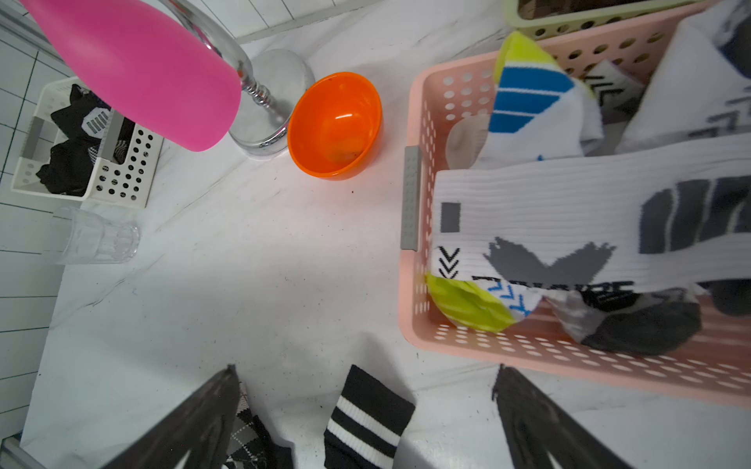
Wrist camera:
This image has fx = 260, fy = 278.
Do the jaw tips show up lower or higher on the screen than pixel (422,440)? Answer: The jaw tips are higher in the photo.
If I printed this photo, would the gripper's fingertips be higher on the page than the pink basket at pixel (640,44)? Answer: No.
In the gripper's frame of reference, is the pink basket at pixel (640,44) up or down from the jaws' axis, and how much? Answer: Target offset 116 mm up.
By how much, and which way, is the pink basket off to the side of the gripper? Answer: From here, 187 mm right.
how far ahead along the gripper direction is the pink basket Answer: Estimated 153 mm.
